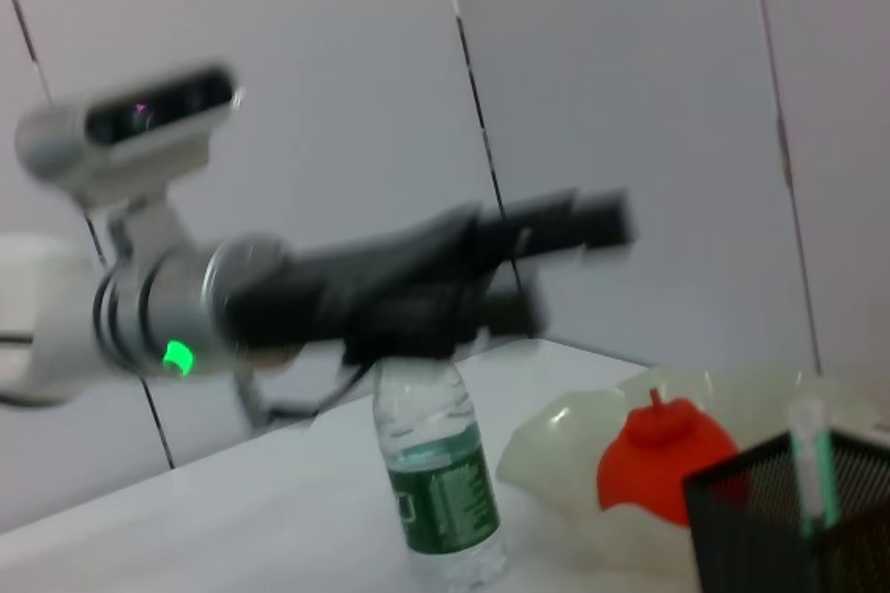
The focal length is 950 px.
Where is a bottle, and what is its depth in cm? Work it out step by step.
Position in the image: (441, 478)
Edge pixels: (391, 486), (485, 460)
Size in pixels = √((485 − 391)² + (486 − 460)²) = 98 px
True size ≈ 5.8 cm
Distance from the camera = focal length × true size ÷ size in pixels = 950 × 5.8 ÷ 98 = 56.2 cm
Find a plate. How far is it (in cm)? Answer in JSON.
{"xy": [575, 439], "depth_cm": 64.9}
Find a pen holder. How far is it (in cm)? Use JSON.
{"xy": [803, 581], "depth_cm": 34.8}
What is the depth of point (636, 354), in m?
0.867
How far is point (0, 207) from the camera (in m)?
0.827
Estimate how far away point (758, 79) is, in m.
0.633
